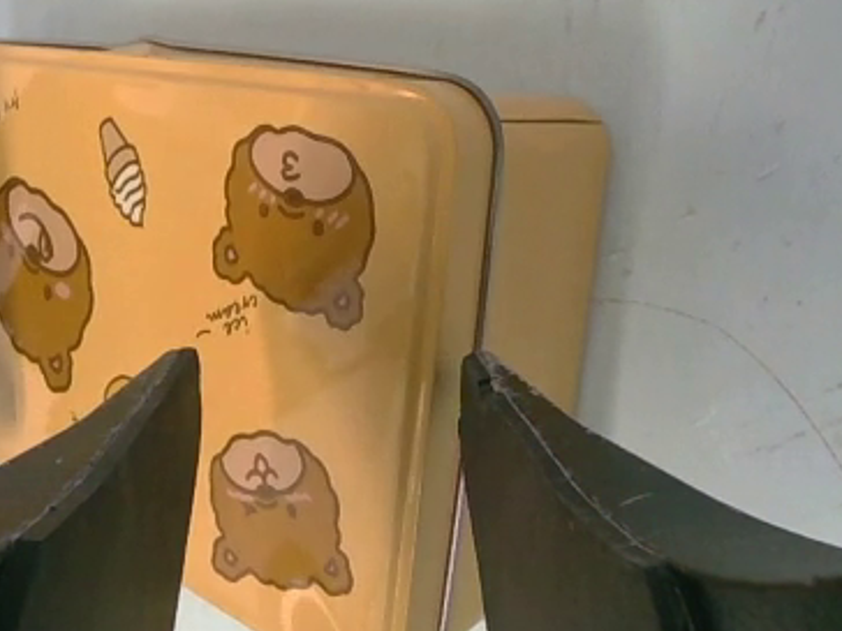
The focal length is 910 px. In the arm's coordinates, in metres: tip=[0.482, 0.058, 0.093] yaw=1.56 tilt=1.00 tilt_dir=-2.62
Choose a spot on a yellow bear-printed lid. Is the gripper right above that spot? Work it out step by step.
Yellow bear-printed lid: at (130, 204)
Where the gripper would land: (391, 355)
Gap right in the image ≈ -0.071 m
Gap up in the image ≈ 0.027 m
Image right, in the arm's axes = (cos(yaw), sin(yaw)) = (cos(1.56), sin(1.56)) = (0.011, 1.000)
Image up, in the arm's axes = (-sin(yaw), cos(yaw)) = (-1.000, 0.011)
Move = gap right × image right + gap up × image up = -0.071 × (0.011, 1.000) + 0.027 × (-1.000, 0.011) = (-0.028, -0.071) m
Target = tip + move = (0.482, 0.058) + (-0.028, -0.071) = (0.454, -0.013) m
Distance to move = √((-0.028)² + (-0.071)²) = 0.076 m
Lined up (within 0.02 m)? 0.076 ≥ 0.02, so no
